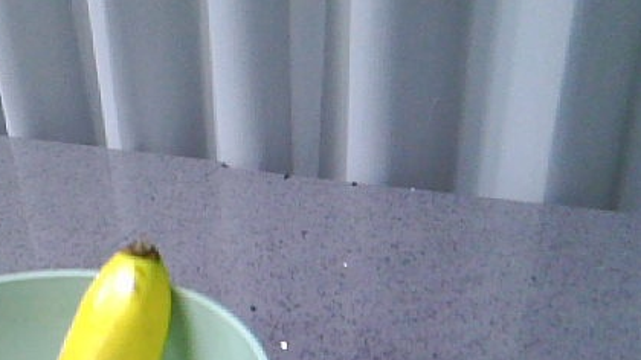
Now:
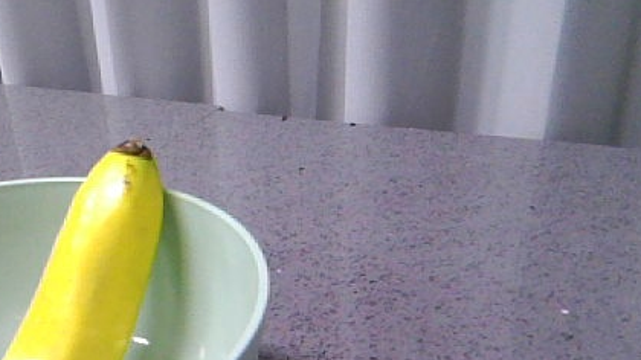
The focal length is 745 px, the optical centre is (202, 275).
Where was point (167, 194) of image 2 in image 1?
[174, 293]
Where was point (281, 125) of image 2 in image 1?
[284, 184]
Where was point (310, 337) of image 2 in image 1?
out of view
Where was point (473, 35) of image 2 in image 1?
[472, 100]
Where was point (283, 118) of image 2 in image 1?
[285, 176]
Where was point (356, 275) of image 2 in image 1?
[360, 351]
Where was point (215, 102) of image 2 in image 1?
[218, 157]
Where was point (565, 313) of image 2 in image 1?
out of view
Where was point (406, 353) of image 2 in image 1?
out of view
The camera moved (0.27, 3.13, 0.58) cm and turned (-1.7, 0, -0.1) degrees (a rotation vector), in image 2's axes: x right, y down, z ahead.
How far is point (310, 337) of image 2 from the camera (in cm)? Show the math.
In image 1: out of view, so can't triangulate
Depth ≈ 38.4 cm
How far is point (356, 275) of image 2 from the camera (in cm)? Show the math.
In image 1: (360, 351)
Lens distortion: small
With the camera's turn undone = (360, 351) rotated by (1.7, 0, 0.1) degrees = (359, 329)
Disparity in y = 329 - 275 = 54 px
Pixels from centre = 329 - 275 = 54 px
Depth = (focal length × move down - pixels from centre × move ahead) / disparity = (745 × 3.13 - 54 × 0.58) / 54 = (2331.85 - 31.32) / 54 = 2300.53 / 54 = 42.6 cm
